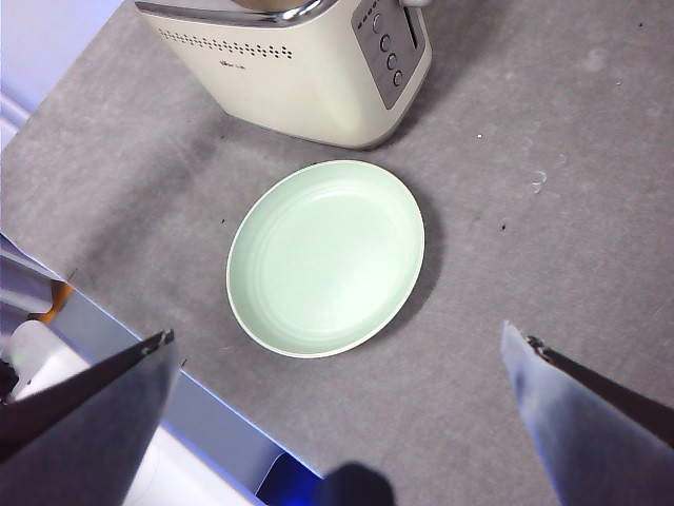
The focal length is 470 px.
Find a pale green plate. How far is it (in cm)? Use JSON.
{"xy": [326, 253], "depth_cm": 46.0}
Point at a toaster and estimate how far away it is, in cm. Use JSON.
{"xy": [321, 71], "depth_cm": 38.7}
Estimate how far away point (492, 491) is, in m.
0.334
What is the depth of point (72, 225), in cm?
61.8
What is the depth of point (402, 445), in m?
0.368
